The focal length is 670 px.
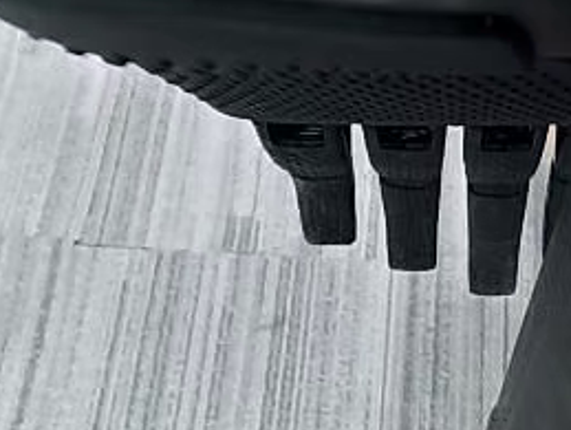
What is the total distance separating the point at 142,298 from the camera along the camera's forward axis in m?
0.646

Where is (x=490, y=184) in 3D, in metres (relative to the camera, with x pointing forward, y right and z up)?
(0.123, 0.038, 0.006)

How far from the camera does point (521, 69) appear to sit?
0.198ft

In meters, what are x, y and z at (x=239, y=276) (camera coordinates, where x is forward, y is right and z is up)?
(0.637, -0.038, -0.056)

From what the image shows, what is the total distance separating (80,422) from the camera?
0.612 meters

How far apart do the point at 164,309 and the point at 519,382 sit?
0.580 meters

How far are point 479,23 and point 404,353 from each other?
548 millimetres

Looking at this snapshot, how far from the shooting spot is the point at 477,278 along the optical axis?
0.175m

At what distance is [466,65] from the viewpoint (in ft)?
0.201

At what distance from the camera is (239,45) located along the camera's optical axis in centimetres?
6.5

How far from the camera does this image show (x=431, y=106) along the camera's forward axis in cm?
7.9

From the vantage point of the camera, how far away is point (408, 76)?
0.071 metres

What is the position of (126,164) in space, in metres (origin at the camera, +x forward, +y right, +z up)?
(0.702, -0.142, 0.047)

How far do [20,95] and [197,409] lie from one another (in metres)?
0.363

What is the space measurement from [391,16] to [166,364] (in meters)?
0.588

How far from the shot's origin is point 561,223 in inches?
2.81
